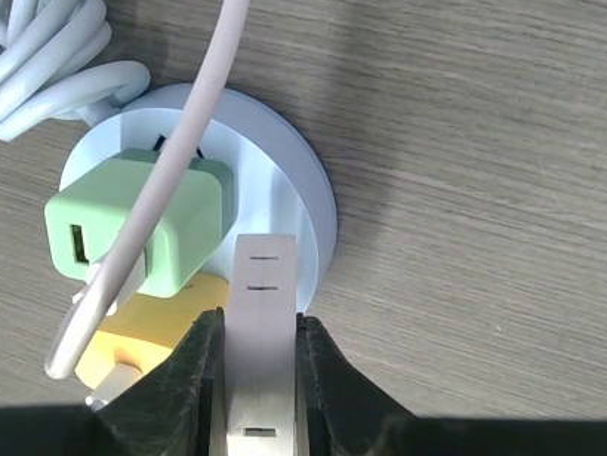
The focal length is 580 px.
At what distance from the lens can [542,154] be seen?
7.39 inches

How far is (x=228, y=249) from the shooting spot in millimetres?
200

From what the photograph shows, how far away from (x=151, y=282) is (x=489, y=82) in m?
0.117

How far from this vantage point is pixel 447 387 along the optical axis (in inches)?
9.45

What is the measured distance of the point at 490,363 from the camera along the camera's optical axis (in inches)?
9.04

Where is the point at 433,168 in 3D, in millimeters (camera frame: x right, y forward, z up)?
(43, 199, 20)

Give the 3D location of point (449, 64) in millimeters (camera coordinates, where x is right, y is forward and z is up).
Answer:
(45, 182, 50)

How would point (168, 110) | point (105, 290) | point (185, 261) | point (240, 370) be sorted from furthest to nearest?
point (168, 110)
point (185, 261)
point (240, 370)
point (105, 290)

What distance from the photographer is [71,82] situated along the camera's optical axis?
0.171 m

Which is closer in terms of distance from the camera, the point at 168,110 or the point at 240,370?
the point at 240,370

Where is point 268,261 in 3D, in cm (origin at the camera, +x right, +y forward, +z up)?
(-0.9, 15.0, -0.9)

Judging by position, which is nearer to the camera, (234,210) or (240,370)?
(240,370)

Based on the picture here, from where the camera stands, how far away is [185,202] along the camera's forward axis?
0.159 m

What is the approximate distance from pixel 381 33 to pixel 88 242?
10.8 cm

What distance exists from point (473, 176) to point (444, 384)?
0.303 ft

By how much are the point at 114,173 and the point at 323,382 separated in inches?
3.96

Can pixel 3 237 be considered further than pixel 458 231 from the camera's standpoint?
Yes

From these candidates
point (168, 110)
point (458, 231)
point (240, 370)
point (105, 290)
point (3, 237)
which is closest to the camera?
point (105, 290)

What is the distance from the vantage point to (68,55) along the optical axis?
17.1 centimetres

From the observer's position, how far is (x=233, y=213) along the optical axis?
0.620 feet

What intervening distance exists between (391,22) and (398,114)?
29 millimetres

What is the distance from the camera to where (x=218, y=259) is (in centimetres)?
20.2

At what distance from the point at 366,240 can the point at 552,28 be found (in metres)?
0.091
